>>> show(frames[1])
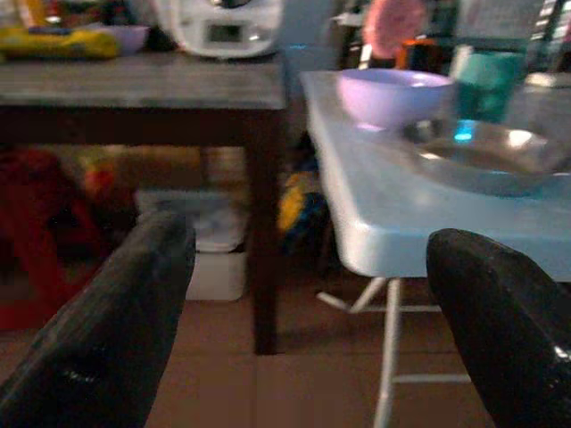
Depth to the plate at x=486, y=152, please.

39.9 cm

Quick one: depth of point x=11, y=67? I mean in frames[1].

80.4 cm

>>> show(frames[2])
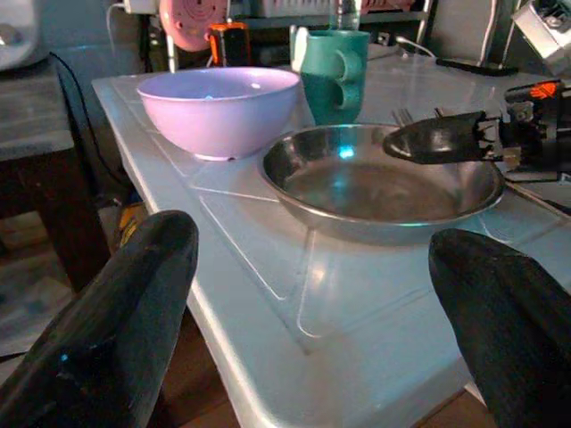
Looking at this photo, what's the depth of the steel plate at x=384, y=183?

28.2 cm

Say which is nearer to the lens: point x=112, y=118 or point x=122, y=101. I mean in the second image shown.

point x=112, y=118

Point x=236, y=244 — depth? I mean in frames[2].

21.6 cm

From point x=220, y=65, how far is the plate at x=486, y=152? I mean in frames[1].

67.9 cm

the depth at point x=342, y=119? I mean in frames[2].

37.1 cm

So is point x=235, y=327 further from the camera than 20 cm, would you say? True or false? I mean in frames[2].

false

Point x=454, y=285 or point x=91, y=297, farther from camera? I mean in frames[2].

point x=454, y=285

